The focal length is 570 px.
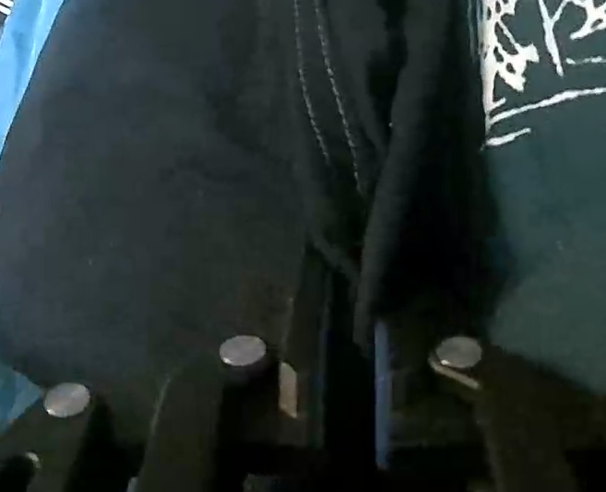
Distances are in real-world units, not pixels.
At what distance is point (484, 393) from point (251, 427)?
3.5cm

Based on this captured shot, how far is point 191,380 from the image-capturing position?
0.087 metres

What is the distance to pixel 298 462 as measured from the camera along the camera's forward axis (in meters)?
0.081

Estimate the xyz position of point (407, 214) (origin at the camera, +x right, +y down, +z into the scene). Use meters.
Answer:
(0.020, -0.006, 0.109)

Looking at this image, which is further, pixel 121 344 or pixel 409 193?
pixel 121 344

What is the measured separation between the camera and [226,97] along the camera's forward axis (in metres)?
0.165

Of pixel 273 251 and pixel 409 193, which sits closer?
pixel 409 193

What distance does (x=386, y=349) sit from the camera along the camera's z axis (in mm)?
94

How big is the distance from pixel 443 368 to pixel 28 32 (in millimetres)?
755

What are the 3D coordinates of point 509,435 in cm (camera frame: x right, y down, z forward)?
(2.7, 2.7, 7.1)

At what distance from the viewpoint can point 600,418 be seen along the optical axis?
0.073 metres

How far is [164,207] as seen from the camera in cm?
17.0

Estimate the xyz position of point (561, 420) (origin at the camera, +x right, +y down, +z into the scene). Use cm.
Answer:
(3.6, 2.7, 7.3)

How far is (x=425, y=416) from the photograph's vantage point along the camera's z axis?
0.081 metres

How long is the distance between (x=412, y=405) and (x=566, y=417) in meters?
0.023

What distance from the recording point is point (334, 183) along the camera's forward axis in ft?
0.408

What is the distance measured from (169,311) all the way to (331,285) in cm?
6.9

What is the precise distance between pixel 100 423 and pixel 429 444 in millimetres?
49

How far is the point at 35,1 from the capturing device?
0.688 meters

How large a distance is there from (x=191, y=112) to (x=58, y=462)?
0.408 feet
